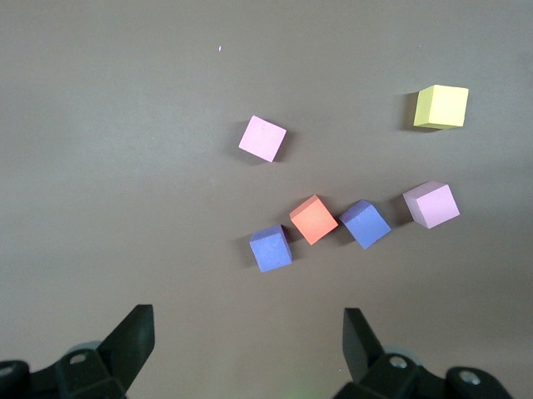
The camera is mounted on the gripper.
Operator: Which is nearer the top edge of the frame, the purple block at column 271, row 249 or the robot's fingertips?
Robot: the purple block at column 271, row 249
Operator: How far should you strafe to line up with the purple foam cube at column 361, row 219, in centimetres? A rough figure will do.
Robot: 17cm to the right
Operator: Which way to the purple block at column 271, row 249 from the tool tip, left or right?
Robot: right
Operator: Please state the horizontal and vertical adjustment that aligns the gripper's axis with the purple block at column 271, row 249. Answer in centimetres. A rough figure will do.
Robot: 1cm to the right, 6cm down
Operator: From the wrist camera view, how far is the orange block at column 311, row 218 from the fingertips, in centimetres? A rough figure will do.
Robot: about 42cm
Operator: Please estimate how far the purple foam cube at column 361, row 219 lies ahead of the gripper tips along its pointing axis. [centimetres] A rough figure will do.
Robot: about 41cm
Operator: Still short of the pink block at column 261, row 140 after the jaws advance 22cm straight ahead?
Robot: yes
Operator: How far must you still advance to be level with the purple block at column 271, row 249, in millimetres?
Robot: about 411mm
